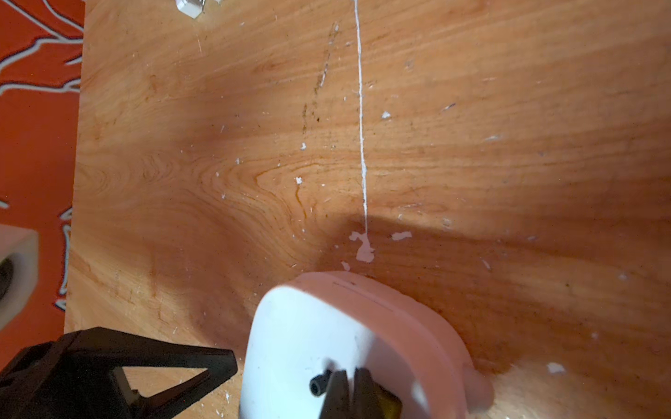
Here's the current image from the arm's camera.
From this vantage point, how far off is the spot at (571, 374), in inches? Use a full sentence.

Seen from the camera, the spot at (571, 374) lies at a depth of 4 in.

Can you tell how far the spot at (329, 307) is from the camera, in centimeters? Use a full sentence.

In camera coordinates, the spot at (329, 307) has a depth of 11 cm.

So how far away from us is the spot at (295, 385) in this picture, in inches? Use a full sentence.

In camera coordinates, the spot at (295, 385) has a depth of 5 in.

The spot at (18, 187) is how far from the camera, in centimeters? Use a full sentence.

The depth of the spot at (18, 187) is 51 cm.

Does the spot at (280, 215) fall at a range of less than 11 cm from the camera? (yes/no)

no

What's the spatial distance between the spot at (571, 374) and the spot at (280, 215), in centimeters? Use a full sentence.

The vector from the spot at (571, 374) to the spot at (280, 215) has a length of 15 cm.

